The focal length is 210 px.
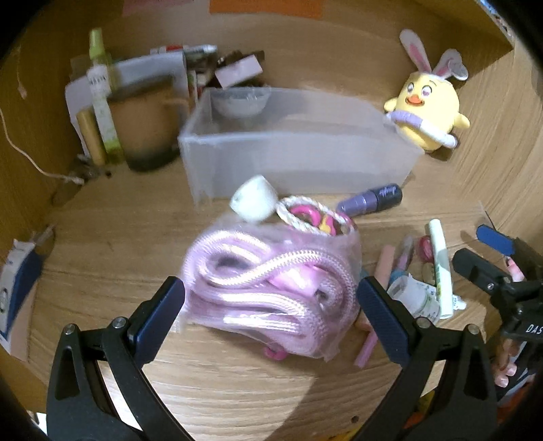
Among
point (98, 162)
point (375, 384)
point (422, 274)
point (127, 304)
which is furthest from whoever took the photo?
point (98, 162)

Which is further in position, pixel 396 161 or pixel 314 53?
pixel 314 53

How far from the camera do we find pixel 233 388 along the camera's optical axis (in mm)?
103

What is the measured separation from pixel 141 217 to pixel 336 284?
19.5cm

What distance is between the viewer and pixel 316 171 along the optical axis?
20.0 centimetres

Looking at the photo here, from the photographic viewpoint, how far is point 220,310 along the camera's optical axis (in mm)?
108

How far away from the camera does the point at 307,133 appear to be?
0.165 meters

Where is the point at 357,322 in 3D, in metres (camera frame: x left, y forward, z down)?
(-0.064, 0.132, 0.077)

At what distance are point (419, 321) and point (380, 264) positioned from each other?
4.33 inches

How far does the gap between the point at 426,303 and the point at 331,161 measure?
0.152 m

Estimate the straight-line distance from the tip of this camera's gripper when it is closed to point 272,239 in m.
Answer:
0.022

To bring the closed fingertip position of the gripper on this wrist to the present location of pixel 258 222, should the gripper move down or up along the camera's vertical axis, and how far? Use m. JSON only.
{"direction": "up", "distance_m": 0.032}

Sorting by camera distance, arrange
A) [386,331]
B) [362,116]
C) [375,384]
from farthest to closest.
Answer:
1. [362,116]
2. [375,384]
3. [386,331]

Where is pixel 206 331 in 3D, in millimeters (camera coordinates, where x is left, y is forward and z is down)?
(47, 128, 80)

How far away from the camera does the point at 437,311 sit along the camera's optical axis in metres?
0.112

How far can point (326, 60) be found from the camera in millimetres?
318

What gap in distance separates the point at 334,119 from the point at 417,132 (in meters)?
0.173

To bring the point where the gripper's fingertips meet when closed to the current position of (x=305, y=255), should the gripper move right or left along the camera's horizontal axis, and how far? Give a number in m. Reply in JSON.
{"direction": "right", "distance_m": 0.020}

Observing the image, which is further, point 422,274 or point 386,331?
point 422,274

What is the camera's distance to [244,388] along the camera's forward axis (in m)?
0.104

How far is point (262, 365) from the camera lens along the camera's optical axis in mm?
116

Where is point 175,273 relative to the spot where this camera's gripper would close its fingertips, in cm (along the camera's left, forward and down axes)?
(7.9, 2.5, 1.0)

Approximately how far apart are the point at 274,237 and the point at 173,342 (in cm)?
10.6

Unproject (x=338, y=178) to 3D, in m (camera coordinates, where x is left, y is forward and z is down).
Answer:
(-0.071, 0.210, -0.043)

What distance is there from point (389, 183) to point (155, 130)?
28.9cm

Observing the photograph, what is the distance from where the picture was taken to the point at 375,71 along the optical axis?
329 millimetres

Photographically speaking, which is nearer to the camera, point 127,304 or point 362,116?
point 127,304
